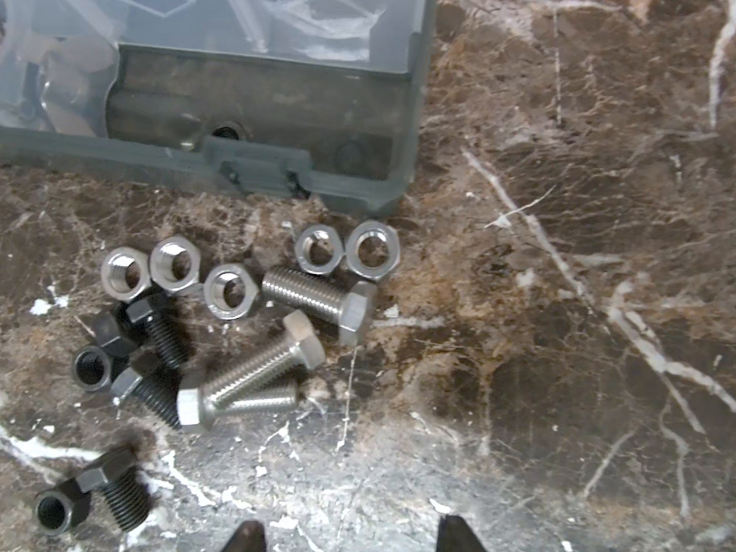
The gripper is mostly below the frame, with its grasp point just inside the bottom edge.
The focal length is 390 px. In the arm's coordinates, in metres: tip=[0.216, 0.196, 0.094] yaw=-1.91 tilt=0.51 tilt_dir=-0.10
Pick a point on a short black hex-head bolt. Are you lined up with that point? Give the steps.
Short black hex-head bolt: pixel (108, 476)
Going straight down, the gripper lands at: (373, 441)
Error right in the picture ≈ -0.116 m
Error up in the picture ≈ -0.012 m
Picture right, in the arm's axes = (cos(yaw), sin(yaw)) = (cos(-1.91), sin(-1.91)) = (-0.333, -0.943)
Picture up, in the arm's axes = (-sin(yaw), cos(yaw)) = (0.943, -0.333)
Move = error right * picture right + error up * picture up = -0.116 * (-0.333, -0.943) + (-0.012) * (0.943, -0.333) = (0.027, 0.113) m
Target = tip + move = (0.216, 0.196) + (0.027, 0.113) = (0.243, 0.309) m
Length of the move = sqrt(0.027^2 + 0.113^2) = 0.116 m
Lined up (within 0.02 m)? 0.116 >= 0.02, so no
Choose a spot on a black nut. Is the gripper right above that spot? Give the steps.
Black nut: pixel (62, 504)
Going straight down, the gripper lands at: (373, 441)
Error right in the picture ≈ -0.153 m
Error up in the picture ≈ -0.033 m
Picture right, in the arm's axes = (cos(yaw), sin(yaw)) = (cos(-1.91), sin(-1.91)) = (-0.333, -0.943)
Picture up, in the arm's axes = (-sin(yaw), cos(yaw)) = (0.943, -0.333)
Move = error right * picture right + error up * picture up = -0.153 * (-0.333, -0.943) + (-0.033) * (0.943, -0.333) = (0.020, 0.155) m
Target = tip + move = (0.216, 0.196) + (0.020, 0.155) = (0.236, 0.351) m
Length of the move = sqrt(0.020^2 + 0.155^2) = 0.156 m
Lined up (within 0.02 m)? 0.156 >= 0.02, so no
